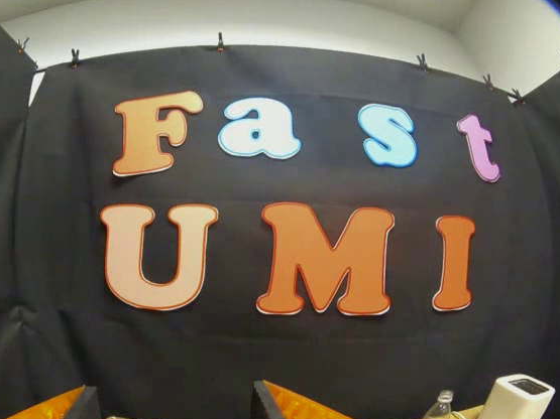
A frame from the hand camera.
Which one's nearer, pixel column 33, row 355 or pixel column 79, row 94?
pixel column 33, row 355
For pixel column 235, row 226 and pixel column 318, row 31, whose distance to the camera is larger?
pixel column 318, row 31
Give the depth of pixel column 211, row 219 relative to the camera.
79.1 cm
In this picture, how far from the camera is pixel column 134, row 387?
68.2 cm
